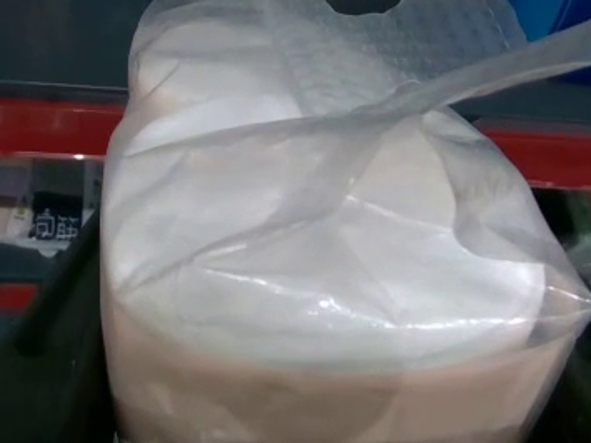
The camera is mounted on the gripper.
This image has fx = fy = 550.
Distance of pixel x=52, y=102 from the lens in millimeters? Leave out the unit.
311
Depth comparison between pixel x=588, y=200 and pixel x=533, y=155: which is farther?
pixel x=588, y=200
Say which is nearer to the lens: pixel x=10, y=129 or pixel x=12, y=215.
pixel x=10, y=129
